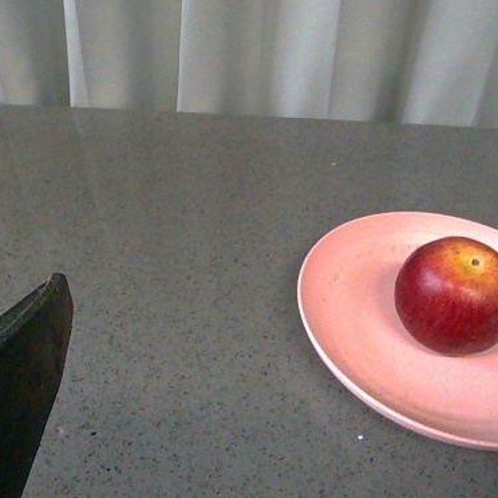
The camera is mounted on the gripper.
Swiping the apple toward the gripper: right or left, from the camera's view?
a: right
b: left
b

Would the test x < width / 2 evaluate to true for the apple?
a: no
b: yes
a

Would a gripper entering from the left border of the photo reach the pink plate at (380,358) sooner than one entering from the right border?
a: yes
b: no
b

